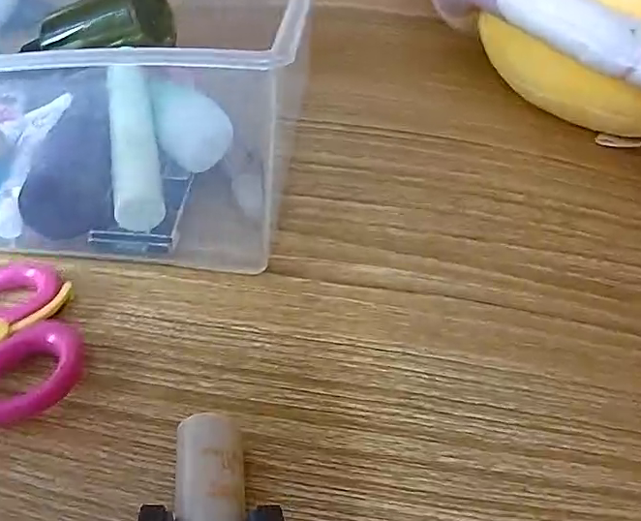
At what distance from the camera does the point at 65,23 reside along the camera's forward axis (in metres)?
0.248

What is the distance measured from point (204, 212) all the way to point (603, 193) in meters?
0.172

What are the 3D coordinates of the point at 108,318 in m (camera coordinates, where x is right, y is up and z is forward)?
(-0.062, -0.016, 0.168)

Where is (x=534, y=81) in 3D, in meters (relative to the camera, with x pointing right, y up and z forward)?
(0.097, 0.082, 0.249)

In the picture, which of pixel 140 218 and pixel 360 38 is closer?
pixel 140 218

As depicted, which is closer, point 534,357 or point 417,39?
point 534,357

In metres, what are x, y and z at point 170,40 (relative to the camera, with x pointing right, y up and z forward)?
(-0.064, 0.105, 0.262)

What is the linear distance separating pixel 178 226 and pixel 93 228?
2.8 centimetres

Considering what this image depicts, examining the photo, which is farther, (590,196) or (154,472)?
(590,196)

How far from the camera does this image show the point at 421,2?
1.202 feet

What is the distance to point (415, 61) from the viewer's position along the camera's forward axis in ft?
1.048

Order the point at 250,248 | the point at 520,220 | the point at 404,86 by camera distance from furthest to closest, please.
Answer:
the point at 404,86, the point at 520,220, the point at 250,248

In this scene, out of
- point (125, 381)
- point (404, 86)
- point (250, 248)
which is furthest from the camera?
point (404, 86)

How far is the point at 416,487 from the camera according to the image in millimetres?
135

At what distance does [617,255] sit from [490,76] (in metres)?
0.144

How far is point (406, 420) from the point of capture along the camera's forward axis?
0.149 m

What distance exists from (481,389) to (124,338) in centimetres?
10.1

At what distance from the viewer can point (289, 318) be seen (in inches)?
6.76

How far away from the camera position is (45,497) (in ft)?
0.404

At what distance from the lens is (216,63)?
132 millimetres

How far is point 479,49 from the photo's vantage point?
0.344m

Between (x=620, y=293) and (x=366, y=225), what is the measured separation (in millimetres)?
93

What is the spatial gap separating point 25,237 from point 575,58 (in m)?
0.205
